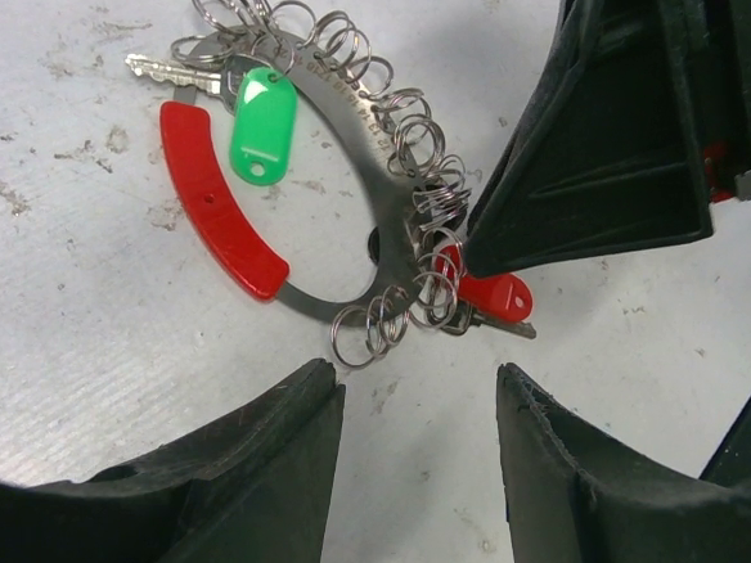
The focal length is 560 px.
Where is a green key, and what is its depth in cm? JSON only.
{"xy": [261, 127], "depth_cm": 21.5}
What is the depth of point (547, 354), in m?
0.247
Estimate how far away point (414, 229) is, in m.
0.233
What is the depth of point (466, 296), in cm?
23.4
